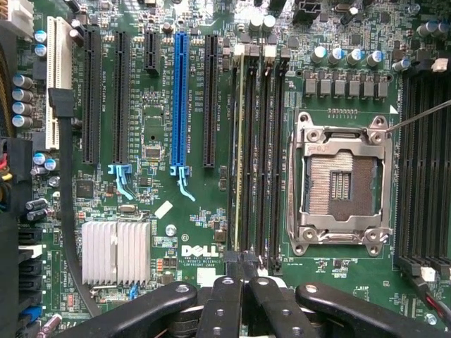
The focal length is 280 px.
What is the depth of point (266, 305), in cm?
9.0
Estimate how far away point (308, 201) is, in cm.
20.0
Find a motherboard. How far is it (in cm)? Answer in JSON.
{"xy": [230, 121], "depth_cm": 19.9}
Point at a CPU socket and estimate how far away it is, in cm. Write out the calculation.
Position in the image: (339, 186)
Opposite edges: (339, 243), (340, 126)
Apparent span = √((340 − 339)² + (243 − 126)²) = 117 px
Actual span ≈ 8.4 cm
Distance = focal length × actual span ÷ apparent span = 280 × 8.4 ÷ 117 = 20.1 cm
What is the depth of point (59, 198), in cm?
19.8
